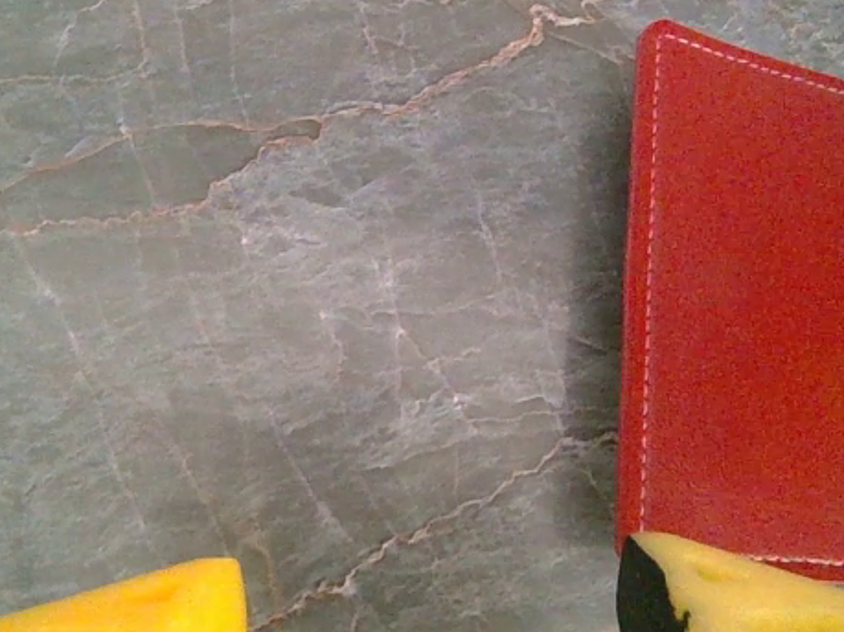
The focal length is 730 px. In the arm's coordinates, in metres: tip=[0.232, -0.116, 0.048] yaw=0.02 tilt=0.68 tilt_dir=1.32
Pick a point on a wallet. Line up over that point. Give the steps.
Wallet: pixel (821, 355)
Spot straight below the gripper: (388, 538)
Offset right in the image ≈ 0.083 m
Offset up in the image ≈ 0.032 m
Image right, in the arm's axes = (cos(yaw), sin(yaw)) = (cos(0.02), sin(0.02)) = (1.000, 0.020)
Image up, in the arm's axes = (-sin(yaw), cos(yaw)) = (-0.020, 1.000)
Move = offset right × image right + offset up × image up = 0.083 × (1.000, 0.020) + 0.032 × (-0.020, 1.000) = (0.082, 0.034) m
New position = tip + move = (0.232, -0.116) + (0.082, 0.034) = (0.314, -0.082) m
Length of the move = √(0.082² + 0.034²) = 0.089 m
Lined up before the move (within 0.02 m)? 0.089 ≥ 0.02, so no
